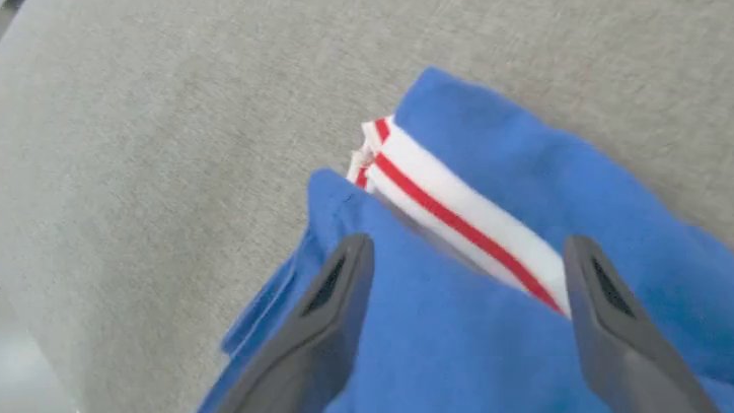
1. Check whether the distance from the camera to the point at (x=406, y=320) exceeds 10 cm.
a: No
b: Yes
b
2. I want to know how far the point at (x=96, y=195) is from the camera.
a: 15 cm
b: 31 cm
b
3. how far away is the point at (x=636, y=204) from the camera in this shot
a: 12 cm
b: 6 cm
a
4. How far is the point at (x=547, y=46) from where the picture was taken?
a: 11 cm
b: 17 cm
b
5. How much more distant than the point at (x=139, y=405) is the point at (x=40, y=207)?
a: 10 cm
b: 40 cm
c: 82 cm
d: 20 cm
a
6. how far away is the point at (x=139, y=405) from the point at (x=406, y=320)
a: 15 cm
b: 9 cm
a
7. Work out how far the point at (x=388, y=382) is from the point at (x=96, y=195).
a: 39 cm
b: 23 cm
b
